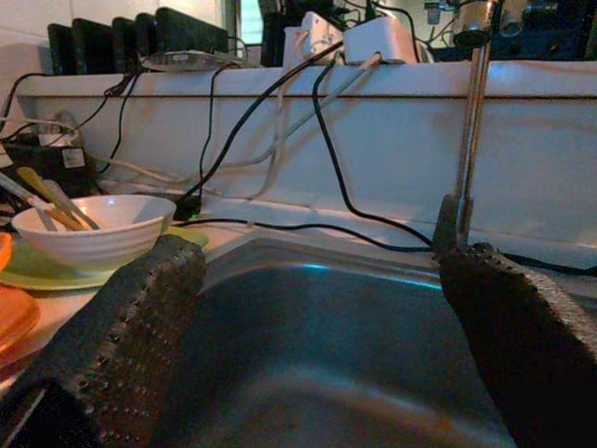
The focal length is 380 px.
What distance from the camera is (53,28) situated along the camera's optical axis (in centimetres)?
77.5

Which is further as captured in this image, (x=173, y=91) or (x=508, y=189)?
(x=173, y=91)

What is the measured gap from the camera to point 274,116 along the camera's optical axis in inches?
21.09

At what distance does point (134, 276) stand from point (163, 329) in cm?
1.2

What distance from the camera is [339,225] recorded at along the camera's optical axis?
534 millimetres

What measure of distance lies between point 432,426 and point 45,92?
0.899m

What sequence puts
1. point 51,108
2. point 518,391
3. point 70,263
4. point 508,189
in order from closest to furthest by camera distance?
1. point 518,391
2. point 70,263
3. point 508,189
4. point 51,108

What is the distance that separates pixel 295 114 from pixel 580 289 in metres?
0.395

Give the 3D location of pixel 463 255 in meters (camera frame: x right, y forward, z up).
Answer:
(0.041, 0.091, -0.009)

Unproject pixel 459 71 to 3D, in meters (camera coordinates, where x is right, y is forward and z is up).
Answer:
(0.179, 0.409, 0.161)

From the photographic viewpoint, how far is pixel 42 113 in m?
0.808

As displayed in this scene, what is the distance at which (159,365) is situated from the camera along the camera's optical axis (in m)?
0.073

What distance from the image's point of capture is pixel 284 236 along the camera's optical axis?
547 millimetres

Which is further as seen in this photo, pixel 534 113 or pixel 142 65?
pixel 142 65

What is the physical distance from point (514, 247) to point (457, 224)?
9.9 cm

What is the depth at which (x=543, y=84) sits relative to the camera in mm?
383

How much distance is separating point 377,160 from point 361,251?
0.397 ft

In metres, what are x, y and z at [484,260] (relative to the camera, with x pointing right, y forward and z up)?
(0.043, 0.084, -0.010)

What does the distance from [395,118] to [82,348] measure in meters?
0.457

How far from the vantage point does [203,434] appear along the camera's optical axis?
399mm

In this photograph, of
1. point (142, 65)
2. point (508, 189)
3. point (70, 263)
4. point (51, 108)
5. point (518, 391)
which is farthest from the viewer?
point (51, 108)

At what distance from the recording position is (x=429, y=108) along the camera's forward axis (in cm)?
44.3

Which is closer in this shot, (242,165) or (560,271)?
(560,271)
